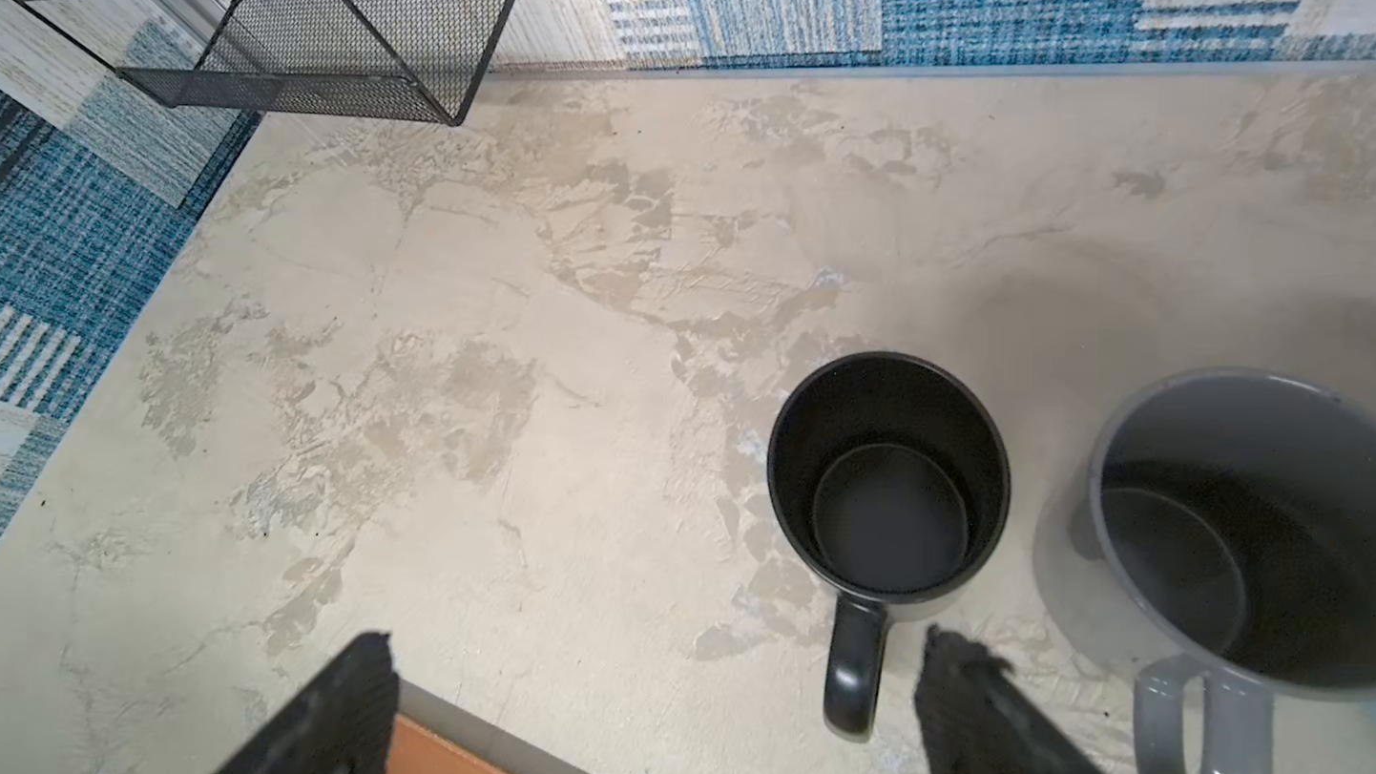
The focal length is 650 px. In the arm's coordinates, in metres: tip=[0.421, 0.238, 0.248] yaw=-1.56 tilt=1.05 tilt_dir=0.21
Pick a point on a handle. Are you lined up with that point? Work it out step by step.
Handle: pixel (862, 622)
Going straight down, the gripper lands at: (824, 713)
Offset right in the picture ≈ 0.024 m
Offset up in the picture ≈ 0.024 m
Picture right, in the arm's axes = (cos(yaw), sin(yaw)) = (cos(-1.56), sin(-1.56)) = (0.011, -1.000)
Picture up, in the arm's axes = (-sin(yaw), cos(yaw)) = (1.000, 0.011)
Move = offset right × picture right + offset up × picture up = 0.024 × (0.011, -1.000) + 0.024 × (1.000, 0.011) = (0.024, -0.024) m
Goal = tip + move = (0.421, 0.238) + (0.024, -0.024) = (0.445, 0.214) m
Distance to move = √(0.024² + (-0.024)²) = 0.034 m
Lined up (within 0.02 m)? 0.034 ≥ 0.02, so no
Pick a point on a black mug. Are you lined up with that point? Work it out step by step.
Black mug: pixel (887, 451)
Going straight down, the gripper lands at: (824, 713)
Offset right in the picture ≈ 0.045 m
Offset up in the picture ≈ 0.104 m
Picture right, in the arm's axes = (cos(yaw), sin(yaw)) = (cos(-1.56), sin(-1.56)) = (0.011, -1.000)
Picture up, in the arm's axes = (-sin(yaw), cos(yaw)) = (1.000, 0.011)
Move = offset right × picture right + offset up × picture up = 0.045 × (0.011, -1.000) + 0.104 × (1.000, 0.011) = (0.104, -0.044) m
Goal = tip + move = (0.421, 0.238) + (0.104, -0.044) = (0.525, 0.194) m
Distance to move = √(0.104² + (-0.044)²) = 0.113 m
Lined up (within 0.02 m)? 0.113 ≥ 0.02, so no
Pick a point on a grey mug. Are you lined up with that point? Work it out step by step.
Grey mug: pixel (1256, 554)
Going straight down, the gripper lands at: (824, 713)
Offset right in the picture ≈ 0.170 m
Offset up in the picture ≈ 0.046 m
Picture right, in the arm's axes = (cos(yaw), sin(yaw)) = (cos(-1.56), sin(-1.56)) = (0.011, -1.000)
Picture up, in the arm's axes = (-sin(yaw), cos(yaw)) = (1.000, 0.011)
Move = offset right × picture right + offset up × picture up = 0.170 × (0.011, -1.000) + 0.046 × (1.000, 0.011) = (0.048, -0.169) m
Goal = tip + move = (0.421, 0.238) + (0.048, -0.169) = (0.469, 0.069) m
Distance to move = √(0.048² + (-0.169)²) = 0.176 m
Lined up (within 0.02 m)? 0.176 ≥ 0.02, so no
